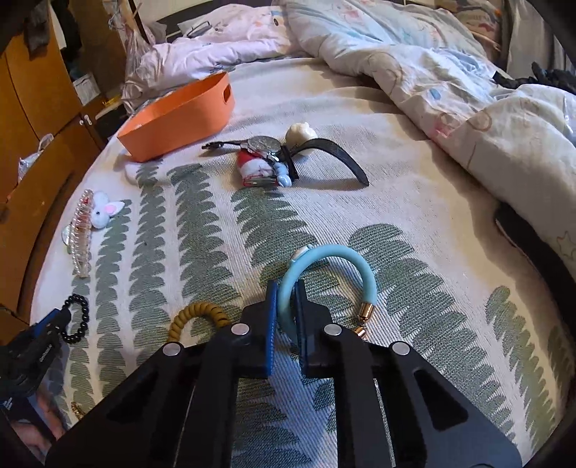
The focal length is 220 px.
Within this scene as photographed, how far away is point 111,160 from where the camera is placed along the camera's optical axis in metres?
0.333

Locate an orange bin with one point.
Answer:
[180, 115]

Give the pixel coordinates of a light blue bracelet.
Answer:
[333,257]

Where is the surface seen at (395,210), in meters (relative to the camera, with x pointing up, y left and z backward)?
(0.017, -0.092, -0.168)

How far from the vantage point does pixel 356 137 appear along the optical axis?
0.232m

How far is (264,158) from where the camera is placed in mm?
204

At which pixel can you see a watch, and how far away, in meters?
(266, 144), 0.216 meters

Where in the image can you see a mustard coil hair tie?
[196, 313]

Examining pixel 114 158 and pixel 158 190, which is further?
pixel 114 158

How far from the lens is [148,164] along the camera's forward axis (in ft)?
0.934

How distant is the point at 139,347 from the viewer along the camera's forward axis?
0.133 meters

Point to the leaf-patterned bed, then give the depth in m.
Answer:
[414,216], 0.162 m

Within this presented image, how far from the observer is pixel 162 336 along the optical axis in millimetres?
137

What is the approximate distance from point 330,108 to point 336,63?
0.826 ft

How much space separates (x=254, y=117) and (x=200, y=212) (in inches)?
6.82

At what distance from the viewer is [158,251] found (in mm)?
191

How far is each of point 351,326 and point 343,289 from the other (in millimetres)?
24

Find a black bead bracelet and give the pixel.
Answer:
(77, 320)

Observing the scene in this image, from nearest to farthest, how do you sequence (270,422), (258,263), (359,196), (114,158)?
(270,422)
(258,263)
(359,196)
(114,158)

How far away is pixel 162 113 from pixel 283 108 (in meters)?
0.254

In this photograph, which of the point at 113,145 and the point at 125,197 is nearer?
the point at 125,197

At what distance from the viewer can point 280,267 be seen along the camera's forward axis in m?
0.142

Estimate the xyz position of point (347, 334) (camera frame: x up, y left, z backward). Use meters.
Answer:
(-0.036, -0.022, -0.070)
